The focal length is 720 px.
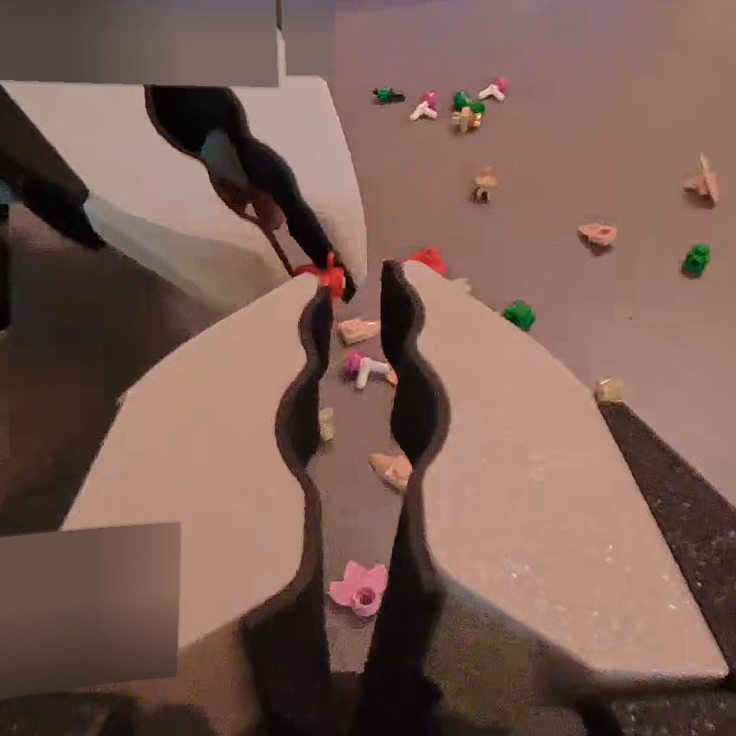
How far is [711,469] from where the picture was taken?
0.701ft

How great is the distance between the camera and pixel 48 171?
0.505 feet

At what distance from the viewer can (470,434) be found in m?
0.09

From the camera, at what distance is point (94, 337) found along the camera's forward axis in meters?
0.26

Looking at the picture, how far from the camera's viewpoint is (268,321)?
10.9 centimetres

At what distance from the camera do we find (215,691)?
68 millimetres

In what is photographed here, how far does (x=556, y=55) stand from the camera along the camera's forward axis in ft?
1.26

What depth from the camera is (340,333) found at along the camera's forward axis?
25.2 centimetres

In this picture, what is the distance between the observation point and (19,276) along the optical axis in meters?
0.28
